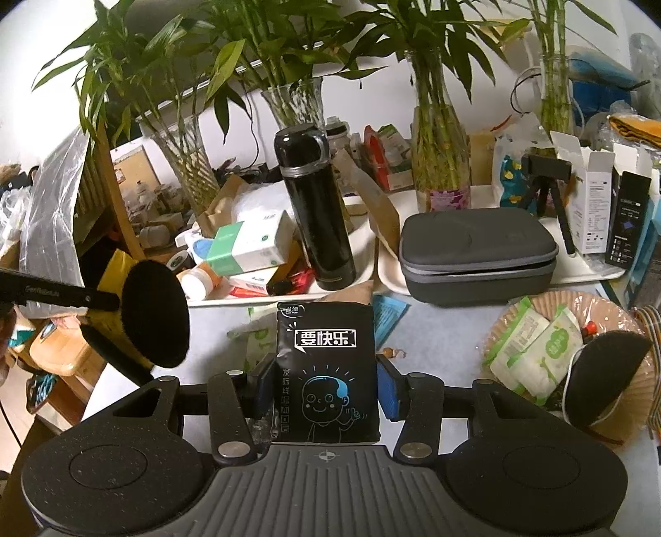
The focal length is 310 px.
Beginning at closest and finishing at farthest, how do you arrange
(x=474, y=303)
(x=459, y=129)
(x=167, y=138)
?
1. (x=474, y=303)
2. (x=459, y=129)
3. (x=167, y=138)

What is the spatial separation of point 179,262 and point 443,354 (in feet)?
1.649

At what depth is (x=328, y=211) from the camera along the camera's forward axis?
393mm

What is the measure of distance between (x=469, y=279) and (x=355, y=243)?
254mm

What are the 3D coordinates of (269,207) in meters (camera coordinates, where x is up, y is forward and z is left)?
(0.143, 0.543, 0.105)

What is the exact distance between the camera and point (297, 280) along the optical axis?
0.493 m

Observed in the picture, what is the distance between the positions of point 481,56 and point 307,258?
0.445 meters

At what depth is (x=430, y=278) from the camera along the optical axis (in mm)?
345

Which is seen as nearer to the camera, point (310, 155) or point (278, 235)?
point (310, 155)

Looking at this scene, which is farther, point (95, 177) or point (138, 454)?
point (95, 177)

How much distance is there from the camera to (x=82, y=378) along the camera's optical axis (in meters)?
0.556

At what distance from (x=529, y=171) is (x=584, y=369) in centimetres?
29.4

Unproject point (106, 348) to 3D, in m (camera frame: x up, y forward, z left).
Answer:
(-0.064, 0.256, 0.227)

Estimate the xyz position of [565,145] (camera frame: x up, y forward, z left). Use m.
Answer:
(0.213, 0.326, -0.358)

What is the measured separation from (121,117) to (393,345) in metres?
0.661

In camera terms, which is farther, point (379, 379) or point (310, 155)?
point (310, 155)

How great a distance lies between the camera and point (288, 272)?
49.8 centimetres

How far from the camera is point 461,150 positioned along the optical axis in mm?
451

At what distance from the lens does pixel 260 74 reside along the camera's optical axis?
425mm

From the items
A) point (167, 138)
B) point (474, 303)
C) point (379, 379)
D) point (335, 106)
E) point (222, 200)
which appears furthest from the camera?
point (335, 106)

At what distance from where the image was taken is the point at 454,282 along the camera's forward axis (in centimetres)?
33.7

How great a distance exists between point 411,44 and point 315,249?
352 mm

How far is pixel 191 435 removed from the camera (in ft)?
1.091
